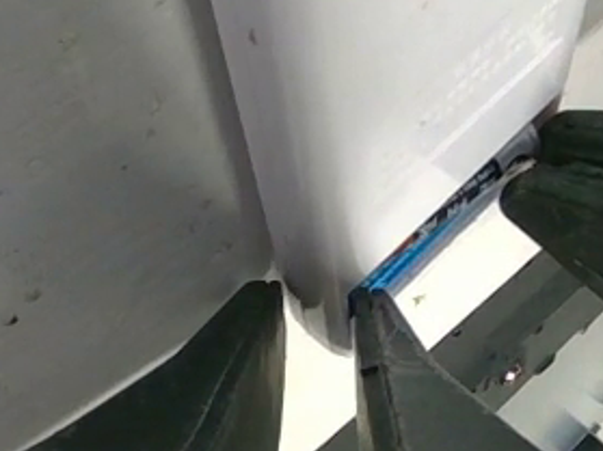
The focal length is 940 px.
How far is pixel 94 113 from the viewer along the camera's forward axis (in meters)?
0.10

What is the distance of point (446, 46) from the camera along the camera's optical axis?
10.2 cm

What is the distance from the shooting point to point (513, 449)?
8.2cm

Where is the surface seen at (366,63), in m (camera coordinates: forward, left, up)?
(0.093, -0.007, 0.016)

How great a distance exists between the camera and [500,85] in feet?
0.39

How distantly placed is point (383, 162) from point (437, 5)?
2.3 centimetres

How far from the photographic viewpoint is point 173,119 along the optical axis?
10.9 cm

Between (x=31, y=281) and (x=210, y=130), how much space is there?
0.03m

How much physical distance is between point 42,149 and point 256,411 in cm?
3.9

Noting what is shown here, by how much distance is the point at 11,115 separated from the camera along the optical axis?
0.09 meters

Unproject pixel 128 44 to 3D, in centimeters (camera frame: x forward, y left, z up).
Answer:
(9.6, 1.8, 1.9)

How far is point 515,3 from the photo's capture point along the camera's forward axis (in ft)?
0.35

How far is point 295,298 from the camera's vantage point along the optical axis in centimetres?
14.6

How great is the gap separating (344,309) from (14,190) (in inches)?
2.19

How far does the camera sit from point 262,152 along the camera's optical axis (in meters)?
0.11

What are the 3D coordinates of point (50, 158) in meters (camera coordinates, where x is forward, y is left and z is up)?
(0.099, 0.026, 0.007)

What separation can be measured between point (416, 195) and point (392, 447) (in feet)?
0.16
